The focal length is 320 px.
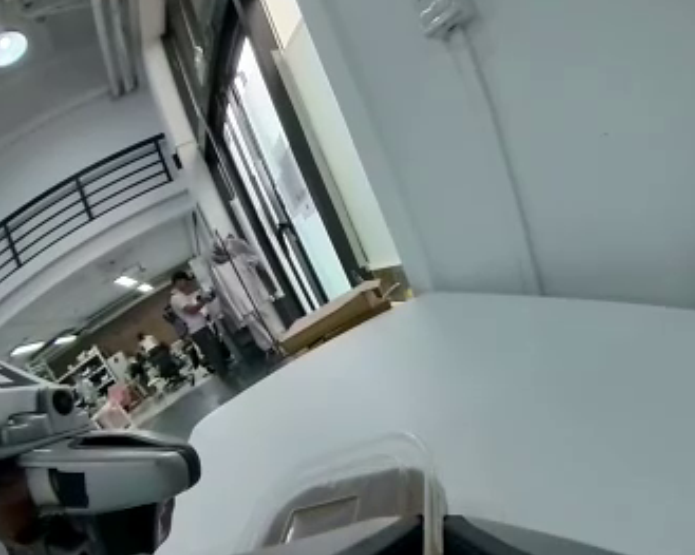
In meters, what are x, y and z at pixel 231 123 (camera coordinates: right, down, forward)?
(-0.964, -1.265, 2.626)

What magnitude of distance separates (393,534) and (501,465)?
0.169 m

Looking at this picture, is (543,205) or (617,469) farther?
(543,205)

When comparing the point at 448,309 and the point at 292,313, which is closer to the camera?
the point at 448,309

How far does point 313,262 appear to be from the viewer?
2.403 metres

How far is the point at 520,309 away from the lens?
43.2 centimetres

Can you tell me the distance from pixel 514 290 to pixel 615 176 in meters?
0.279

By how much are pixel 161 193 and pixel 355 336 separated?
4808mm

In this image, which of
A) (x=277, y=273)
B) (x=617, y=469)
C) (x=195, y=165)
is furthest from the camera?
(x=195, y=165)

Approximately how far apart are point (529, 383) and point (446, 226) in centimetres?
43.9

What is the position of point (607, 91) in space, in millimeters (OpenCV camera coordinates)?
(300, -259, 306)

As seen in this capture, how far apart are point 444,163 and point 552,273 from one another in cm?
29.0

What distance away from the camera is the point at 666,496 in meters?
0.095

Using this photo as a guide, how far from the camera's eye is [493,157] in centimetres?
50.1

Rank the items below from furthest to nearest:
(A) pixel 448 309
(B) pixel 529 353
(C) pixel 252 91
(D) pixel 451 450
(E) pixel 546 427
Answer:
(C) pixel 252 91 → (A) pixel 448 309 → (B) pixel 529 353 → (D) pixel 451 450 → (E) pixel 546 427

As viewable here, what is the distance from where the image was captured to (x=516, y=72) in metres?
0.409

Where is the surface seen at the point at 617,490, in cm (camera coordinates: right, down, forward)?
(16.6, 12.7, 12.0)

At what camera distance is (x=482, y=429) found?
243mm

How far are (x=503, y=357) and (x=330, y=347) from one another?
418mm

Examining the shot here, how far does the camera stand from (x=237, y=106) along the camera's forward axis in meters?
2.417

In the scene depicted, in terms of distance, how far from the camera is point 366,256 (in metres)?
1.756

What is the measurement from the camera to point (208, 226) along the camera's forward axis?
154.63 inches

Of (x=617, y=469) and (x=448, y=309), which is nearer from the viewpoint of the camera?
(x=617, y=469)
